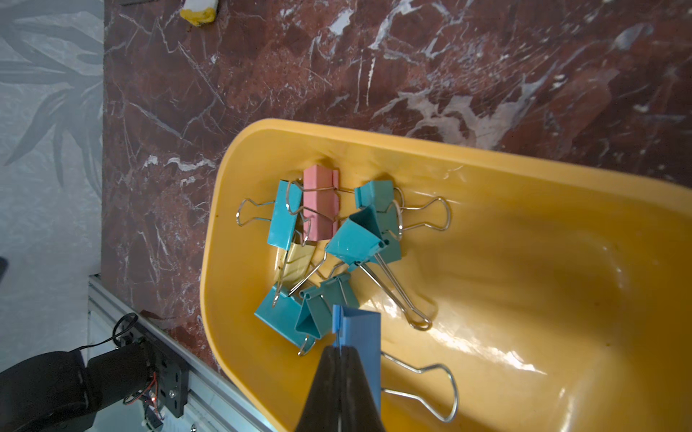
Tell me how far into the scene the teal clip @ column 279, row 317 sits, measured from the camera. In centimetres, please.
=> The depth is 18.3 centimetres.
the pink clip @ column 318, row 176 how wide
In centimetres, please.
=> About 2.8 centimetres.
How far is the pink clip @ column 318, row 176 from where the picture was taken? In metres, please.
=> That's 0.172 metres.
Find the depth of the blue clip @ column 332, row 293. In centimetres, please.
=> 16.2 centimetres from the camera.
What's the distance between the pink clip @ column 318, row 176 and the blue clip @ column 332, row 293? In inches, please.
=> My estimate is 3.0 inches.
